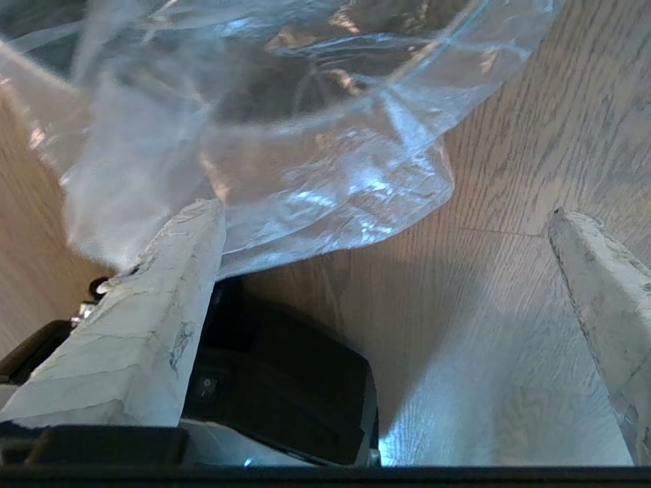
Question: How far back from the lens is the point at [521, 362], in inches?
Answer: 23.9 inches

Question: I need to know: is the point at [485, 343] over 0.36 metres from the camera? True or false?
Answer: true

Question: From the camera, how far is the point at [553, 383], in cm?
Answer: 62.0 centimetres

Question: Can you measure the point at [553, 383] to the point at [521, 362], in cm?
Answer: 6.6 centimetres

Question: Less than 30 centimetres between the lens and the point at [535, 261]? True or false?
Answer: false

